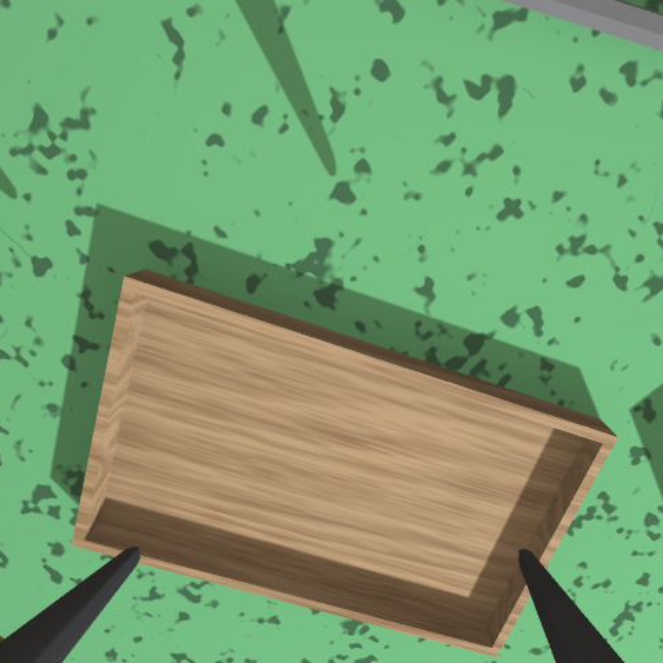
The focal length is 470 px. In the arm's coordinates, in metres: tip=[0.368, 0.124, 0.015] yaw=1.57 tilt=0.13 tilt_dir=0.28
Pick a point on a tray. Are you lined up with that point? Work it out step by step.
Tray: pixel (326, 467)
Where the gripper would land: (342, 442)
Gap right in the image ~ -0.006 m
Gap up in the image ~ -0.009 m
Image right, in the arm's axes = (cos(yaw), sin(yaw)) = (cos(1.57), sin(1.57)) = (0.001, 1.000)
Image up, in the arm's axes = (-sin(yaw), cos(yaw)) = (-1.000, 0.001)
Move = gap right * image right + gap up * image up = -0.006 * (0.001, 1.000) + (-0.009) * (-1.000, 0.001) = (0.009, -0.006) m
Goal = tip + move = (0.368, 0.124) + (0.009, -0.006) = (0.377, 0.118) m
Distance to move = sqrt(0.009**2 + (-0.006)**2) = 0.011 m
Lined up (within 0.02 m)? 0.011 < 0.02, so yes
